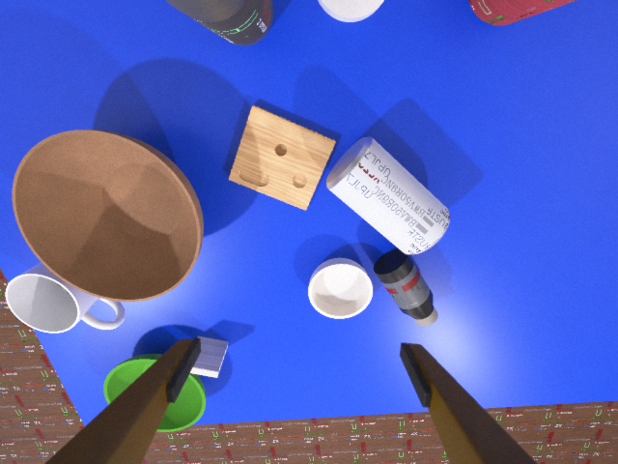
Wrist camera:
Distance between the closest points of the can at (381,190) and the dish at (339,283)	5 cm
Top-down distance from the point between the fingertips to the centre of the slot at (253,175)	6 cm
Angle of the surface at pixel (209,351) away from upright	0 degrees
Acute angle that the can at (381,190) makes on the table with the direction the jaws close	39 degrees
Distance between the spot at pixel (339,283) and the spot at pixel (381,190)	15 cm
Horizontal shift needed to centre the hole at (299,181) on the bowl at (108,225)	18 cm
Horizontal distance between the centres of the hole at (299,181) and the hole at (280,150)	4 cm
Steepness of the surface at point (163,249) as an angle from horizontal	45 degrees
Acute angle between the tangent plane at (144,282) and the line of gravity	22 degrees
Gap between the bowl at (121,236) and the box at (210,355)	11 cm
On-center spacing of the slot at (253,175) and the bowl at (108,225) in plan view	13 cm
